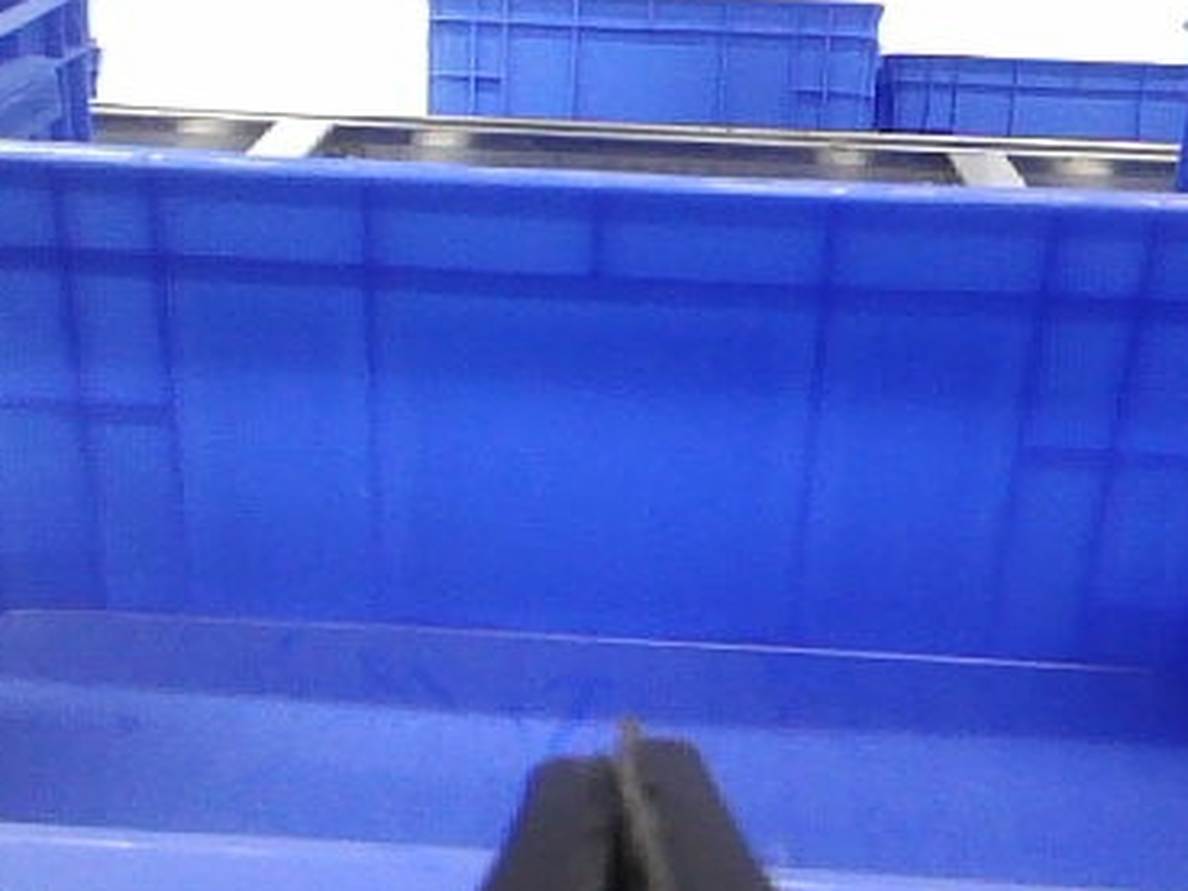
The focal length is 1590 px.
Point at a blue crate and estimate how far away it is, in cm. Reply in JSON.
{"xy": [514, 53], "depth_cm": 150.7}
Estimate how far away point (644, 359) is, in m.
0.49
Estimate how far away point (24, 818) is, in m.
0.44
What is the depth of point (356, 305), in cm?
48.8
